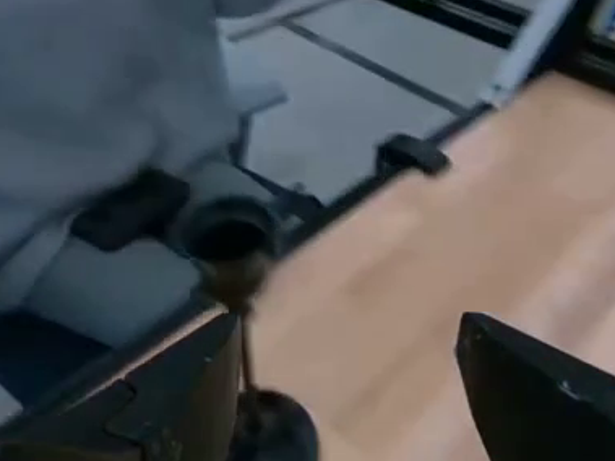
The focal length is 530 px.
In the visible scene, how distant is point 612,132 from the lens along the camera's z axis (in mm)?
500

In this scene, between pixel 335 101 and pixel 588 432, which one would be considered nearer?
pixel 588 432

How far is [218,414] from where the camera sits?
0.282ft

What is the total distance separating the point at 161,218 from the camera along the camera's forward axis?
0.420m

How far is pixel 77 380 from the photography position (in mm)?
324

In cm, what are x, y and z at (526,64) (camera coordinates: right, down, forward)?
(21.4, -16.2, 52.0)

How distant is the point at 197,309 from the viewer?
0.357 meters

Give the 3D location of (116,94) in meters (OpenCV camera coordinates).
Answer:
(-0.148, -0.104, 0.407)

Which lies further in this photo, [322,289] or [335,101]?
[335,101]

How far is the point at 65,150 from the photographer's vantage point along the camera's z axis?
0.395 meters

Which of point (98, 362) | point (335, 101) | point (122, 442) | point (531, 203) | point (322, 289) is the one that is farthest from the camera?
point (335, 101)

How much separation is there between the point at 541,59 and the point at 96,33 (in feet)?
1.423

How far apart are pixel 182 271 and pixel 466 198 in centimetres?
23.5

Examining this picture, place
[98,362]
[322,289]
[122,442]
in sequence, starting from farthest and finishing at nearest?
[322,289] > [98,362] > [122,442]

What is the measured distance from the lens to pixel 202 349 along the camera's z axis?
8.6 cm

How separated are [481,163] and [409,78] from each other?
1.452 m

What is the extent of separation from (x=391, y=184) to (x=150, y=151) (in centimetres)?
20.6

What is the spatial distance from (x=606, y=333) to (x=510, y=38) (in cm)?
38.6

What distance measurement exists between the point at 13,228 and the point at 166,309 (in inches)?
5.06

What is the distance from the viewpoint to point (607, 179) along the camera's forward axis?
0.452 m

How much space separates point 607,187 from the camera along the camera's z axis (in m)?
0.444

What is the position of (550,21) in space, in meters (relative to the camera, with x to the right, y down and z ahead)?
(0.233, -0.200, 0.510)

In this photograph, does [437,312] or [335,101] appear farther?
[335,101]
